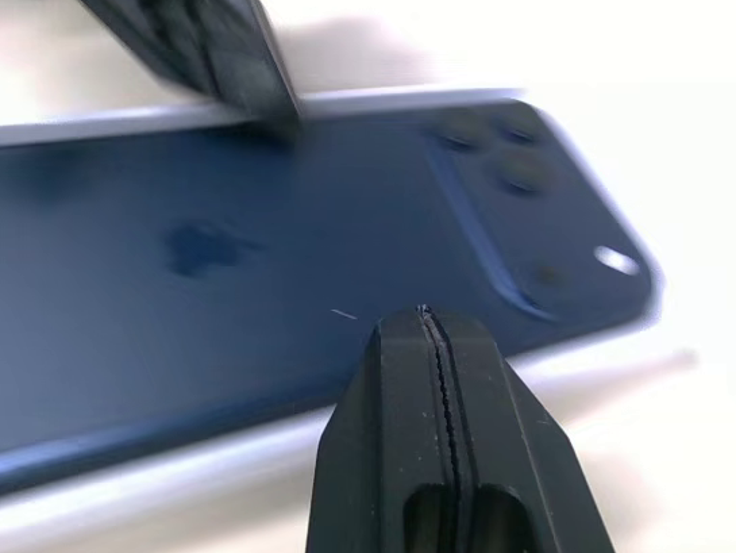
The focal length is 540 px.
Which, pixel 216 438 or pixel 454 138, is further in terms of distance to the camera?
pixel 454 138

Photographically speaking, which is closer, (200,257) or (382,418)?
(382,418)

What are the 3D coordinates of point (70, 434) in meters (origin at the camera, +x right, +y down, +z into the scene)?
(-0.045, 0.024, 0.080)

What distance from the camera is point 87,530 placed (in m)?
0.078

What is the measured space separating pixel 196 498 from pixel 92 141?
0.077 m

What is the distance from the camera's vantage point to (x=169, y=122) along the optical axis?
11.7 centimetres

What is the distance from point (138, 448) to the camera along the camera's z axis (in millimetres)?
81

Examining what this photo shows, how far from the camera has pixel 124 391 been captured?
84 millimetres

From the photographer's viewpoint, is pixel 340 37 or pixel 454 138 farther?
pixel 340 37

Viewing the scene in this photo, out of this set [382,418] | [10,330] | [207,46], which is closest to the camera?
[382,418]

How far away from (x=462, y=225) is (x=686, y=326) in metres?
0.060

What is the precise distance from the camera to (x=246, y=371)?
0.090 m

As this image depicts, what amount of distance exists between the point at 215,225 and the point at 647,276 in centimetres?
9.9

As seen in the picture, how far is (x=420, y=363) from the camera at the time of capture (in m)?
0.071

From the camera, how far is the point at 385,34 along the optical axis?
0.200 metres

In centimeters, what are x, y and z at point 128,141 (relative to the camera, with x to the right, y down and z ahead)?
(-5.1, -2.9, 11.4)

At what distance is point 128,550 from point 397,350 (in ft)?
0.166

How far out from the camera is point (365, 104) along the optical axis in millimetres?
139

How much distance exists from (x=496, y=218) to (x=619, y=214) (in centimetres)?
3.9

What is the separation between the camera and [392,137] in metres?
0.133

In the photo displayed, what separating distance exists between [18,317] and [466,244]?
87mm

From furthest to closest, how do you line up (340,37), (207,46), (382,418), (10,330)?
1. (340,37)
2. (207,46)
3. (10,330)
4. (382,418)

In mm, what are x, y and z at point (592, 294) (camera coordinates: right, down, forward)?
(48, 4, 114)
